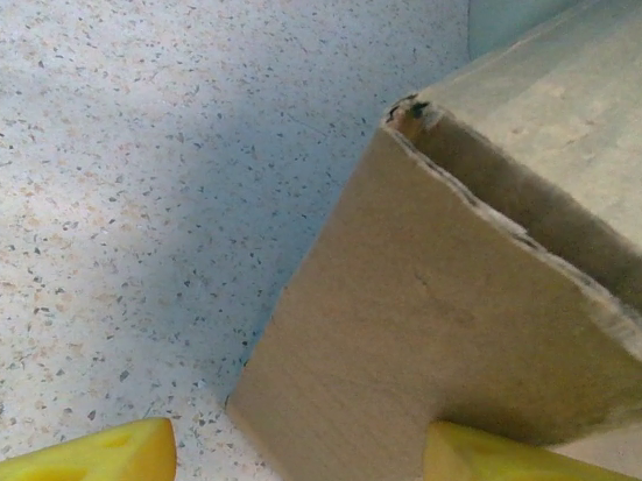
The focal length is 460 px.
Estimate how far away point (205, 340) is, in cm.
20.3
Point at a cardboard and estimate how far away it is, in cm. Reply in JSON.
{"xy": [477, 285], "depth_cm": 6.6}
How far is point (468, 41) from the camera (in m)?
0.39
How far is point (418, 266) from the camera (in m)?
0.07
